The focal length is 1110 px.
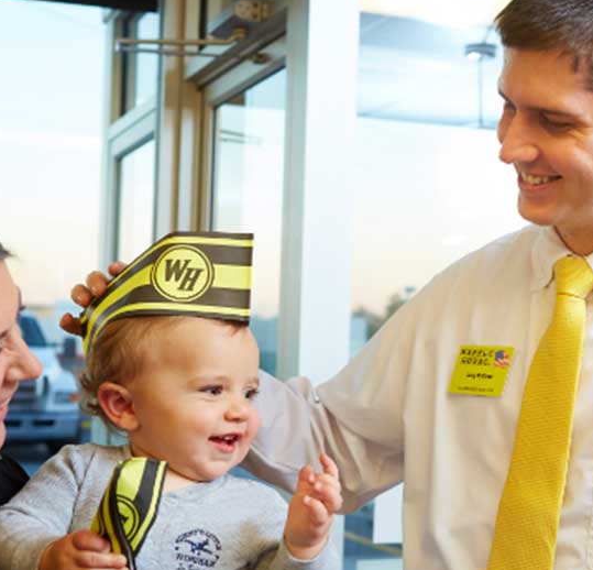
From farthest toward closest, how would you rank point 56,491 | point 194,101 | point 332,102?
point 194,101, point 332,102, point 56,491

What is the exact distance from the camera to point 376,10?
301cm

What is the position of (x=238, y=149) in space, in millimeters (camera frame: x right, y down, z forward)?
(-198, -461, 3778)

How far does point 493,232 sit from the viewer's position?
10.2 feet

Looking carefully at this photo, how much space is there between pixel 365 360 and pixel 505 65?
596 millimetres

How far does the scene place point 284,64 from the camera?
3.29 metres

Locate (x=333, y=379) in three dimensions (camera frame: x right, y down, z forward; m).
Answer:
(0.07, 0.17, 2.05)

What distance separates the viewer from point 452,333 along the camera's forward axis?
1.85 meters

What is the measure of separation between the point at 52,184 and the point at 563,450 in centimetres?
292

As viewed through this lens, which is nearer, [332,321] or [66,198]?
[332,321]

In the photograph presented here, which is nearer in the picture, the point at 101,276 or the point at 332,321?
the point at 101,276

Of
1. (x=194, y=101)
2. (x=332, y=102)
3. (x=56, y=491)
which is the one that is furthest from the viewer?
(x=194, y=101)

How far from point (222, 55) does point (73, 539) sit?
8.24ft

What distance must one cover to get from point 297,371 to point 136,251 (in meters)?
1.57

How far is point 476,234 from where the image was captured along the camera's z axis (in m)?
3.12

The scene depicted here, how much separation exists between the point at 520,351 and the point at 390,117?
56.6 inches

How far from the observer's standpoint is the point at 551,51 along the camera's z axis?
160 cm

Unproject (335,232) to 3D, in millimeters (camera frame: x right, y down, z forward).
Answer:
(99, -134, 2858)

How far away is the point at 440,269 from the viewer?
312 cm

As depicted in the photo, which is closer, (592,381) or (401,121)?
(592,381)

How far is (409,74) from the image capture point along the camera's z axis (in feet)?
10.1

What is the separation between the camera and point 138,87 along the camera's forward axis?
426cm

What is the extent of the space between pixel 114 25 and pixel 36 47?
305 millimetres
